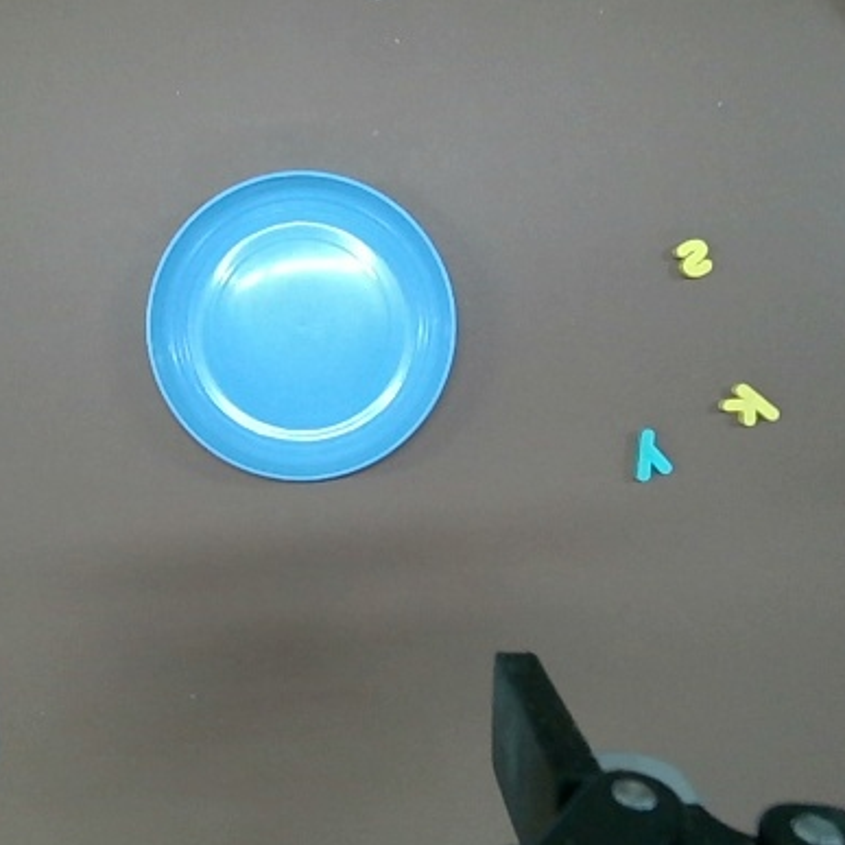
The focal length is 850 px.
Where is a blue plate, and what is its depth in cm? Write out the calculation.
Location: (300, 304)
Opposite edges: (192, 217), (410, 435)
Apparent size = sqrt((410 - 192)**2 + (435 - 217)**2) = 308 px
Physical size ~ 19.8 cm
Depth = focal length * physical size / apparent size = 850 * 19.8 / 308 = 54.6 cm
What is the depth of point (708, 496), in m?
0.557
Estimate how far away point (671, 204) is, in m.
0.556
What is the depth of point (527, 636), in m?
0.562
